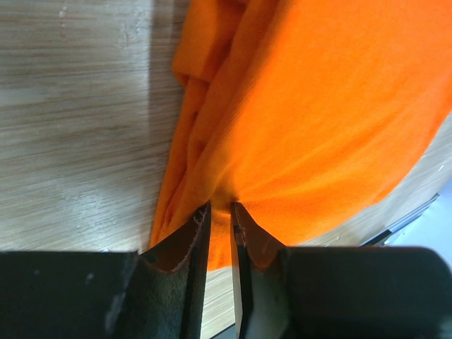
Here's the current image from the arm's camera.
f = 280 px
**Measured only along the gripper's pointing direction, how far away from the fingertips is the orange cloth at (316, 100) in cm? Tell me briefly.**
Approx. 3.7 cm.

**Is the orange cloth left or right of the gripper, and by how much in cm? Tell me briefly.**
About 5.0 cm to the right.

